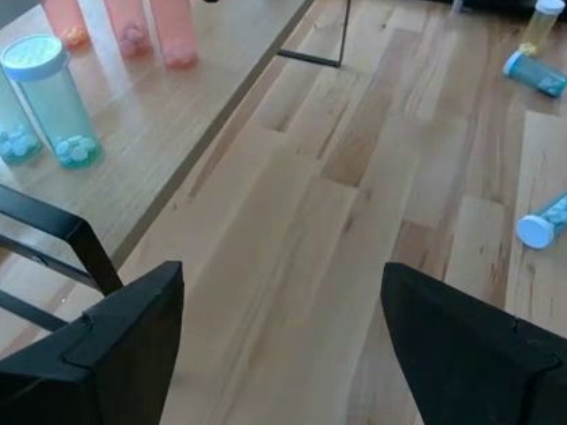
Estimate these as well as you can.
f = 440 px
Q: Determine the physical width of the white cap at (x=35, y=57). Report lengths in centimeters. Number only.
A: 2.6
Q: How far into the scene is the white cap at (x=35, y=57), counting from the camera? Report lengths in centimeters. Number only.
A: 19.2
